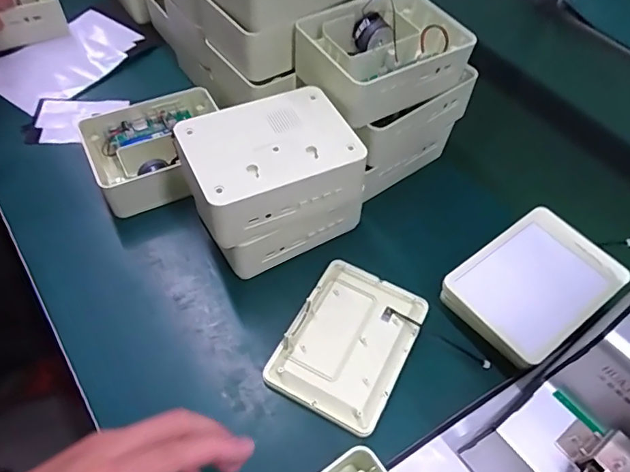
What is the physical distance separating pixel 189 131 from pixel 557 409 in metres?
0.343

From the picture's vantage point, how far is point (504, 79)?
84.2cm

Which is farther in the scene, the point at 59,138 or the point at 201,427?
the point at 59,138

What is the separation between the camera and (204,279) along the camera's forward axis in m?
0.433

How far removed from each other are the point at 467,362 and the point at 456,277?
0.075 m

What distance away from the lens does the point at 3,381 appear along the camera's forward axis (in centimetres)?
81.1

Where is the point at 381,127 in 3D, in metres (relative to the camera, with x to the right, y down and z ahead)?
(0.061, -0.099, 0.438)

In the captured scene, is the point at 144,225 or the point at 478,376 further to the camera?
the point at 144,225

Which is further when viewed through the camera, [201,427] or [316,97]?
[316,97]

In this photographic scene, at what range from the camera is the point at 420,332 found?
1.346ft

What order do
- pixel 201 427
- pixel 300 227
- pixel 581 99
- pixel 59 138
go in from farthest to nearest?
1. pixel 581 99
2. pixel 59 138
3. pixel 300 227
4. pixel 201 427

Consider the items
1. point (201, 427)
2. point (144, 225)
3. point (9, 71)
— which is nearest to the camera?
point (201, 427)

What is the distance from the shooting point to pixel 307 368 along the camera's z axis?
14.82 inches

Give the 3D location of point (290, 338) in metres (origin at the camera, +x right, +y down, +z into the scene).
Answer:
(-0.021, 0.087, 0.389)

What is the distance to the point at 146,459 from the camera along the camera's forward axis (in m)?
0.264

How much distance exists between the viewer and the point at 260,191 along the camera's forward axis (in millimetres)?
358

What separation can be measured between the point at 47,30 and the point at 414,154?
1.699 ft

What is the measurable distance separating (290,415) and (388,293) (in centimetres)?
13.7

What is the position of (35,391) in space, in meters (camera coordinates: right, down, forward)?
(-0.516, 0.290, 0.844)

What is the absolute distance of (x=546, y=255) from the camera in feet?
1.385

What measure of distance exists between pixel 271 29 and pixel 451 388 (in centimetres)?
35.1

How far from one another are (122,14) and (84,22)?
0.055m

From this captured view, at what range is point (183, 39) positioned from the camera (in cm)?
57.6
